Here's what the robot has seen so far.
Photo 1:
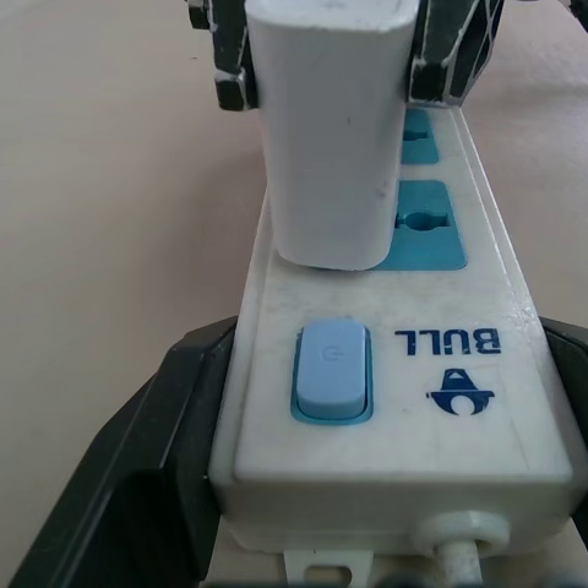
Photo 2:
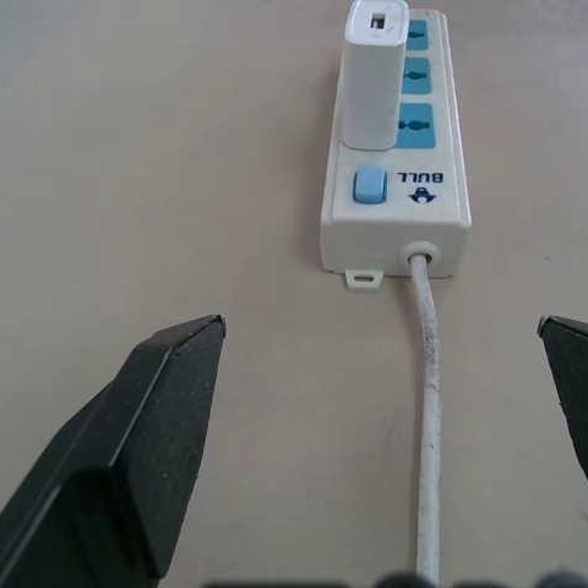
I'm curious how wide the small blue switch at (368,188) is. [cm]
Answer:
I'd estimate 1.3 centimeters.
